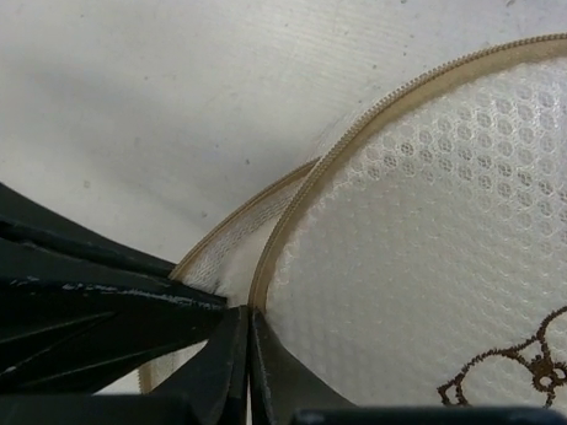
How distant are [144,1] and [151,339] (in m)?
0.214

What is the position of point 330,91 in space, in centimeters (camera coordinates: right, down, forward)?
(2.3, -6.0, 24.7)

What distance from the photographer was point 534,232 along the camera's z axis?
12.6 cm

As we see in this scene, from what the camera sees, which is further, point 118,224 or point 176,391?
point 118,224

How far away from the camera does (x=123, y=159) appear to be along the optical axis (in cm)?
29.2

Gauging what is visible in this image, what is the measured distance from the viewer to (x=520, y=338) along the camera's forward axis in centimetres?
12.8

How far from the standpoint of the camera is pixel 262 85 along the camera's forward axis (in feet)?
0.848

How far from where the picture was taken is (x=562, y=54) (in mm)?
123

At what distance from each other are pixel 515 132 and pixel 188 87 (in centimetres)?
19.1

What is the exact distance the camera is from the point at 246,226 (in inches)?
5.74

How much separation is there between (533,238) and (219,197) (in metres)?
0.177

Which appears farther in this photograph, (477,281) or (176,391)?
(477,281)

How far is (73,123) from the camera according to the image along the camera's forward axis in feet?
0.995

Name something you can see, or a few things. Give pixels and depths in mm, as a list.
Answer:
- laundry bag (463, 229): 131 mm

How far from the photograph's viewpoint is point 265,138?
0.854ft

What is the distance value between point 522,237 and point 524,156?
0.020 m

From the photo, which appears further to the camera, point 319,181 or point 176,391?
point 319,181

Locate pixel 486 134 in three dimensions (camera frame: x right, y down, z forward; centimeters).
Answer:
(5.1, -1.9, 12.7)
